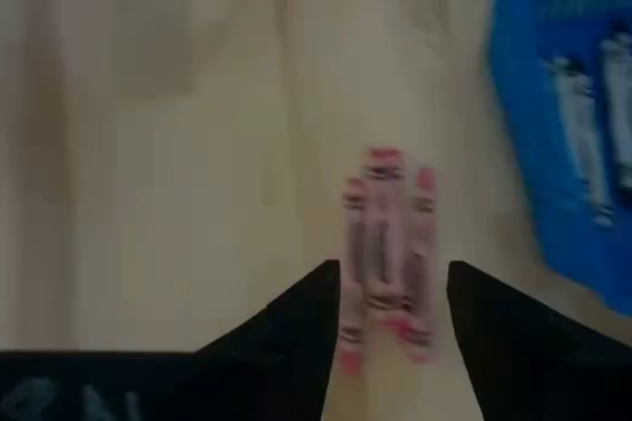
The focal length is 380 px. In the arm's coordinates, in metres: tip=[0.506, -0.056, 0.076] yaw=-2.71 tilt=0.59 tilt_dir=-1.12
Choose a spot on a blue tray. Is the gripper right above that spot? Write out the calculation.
Blue tray: pixel (618, 140)
Going straight down, the gripper lands at: (387, 291)
Error right in the image ≈ 0.113 m
Error up in the image ≈ 0.070 m
Image right, in the arm's axes = (cos(yaw), sin(yaw)) = (cos(-2.71), sin(-2.71)) = (-0.908, -0.418)
Image up, in the arm's axes = (-sin(yaw), cos(yaw)) = (0.418, -0.908)
Move = error right × image right + error up × image up = 0.113 × (-0.908, -0.418) + 0.070 × (0.418, -0.908) = (-0.073, -0.111) m
New position = tip + move = (0.506, -0.056) + (-0.073, -0.111) = (0.433, -0.167) m
Length of the move = √((-0.073)² + (-0.111)²) = 0.133 m
Lined up (within 0.02 m)? 0.133 ≥ 0.02, so no
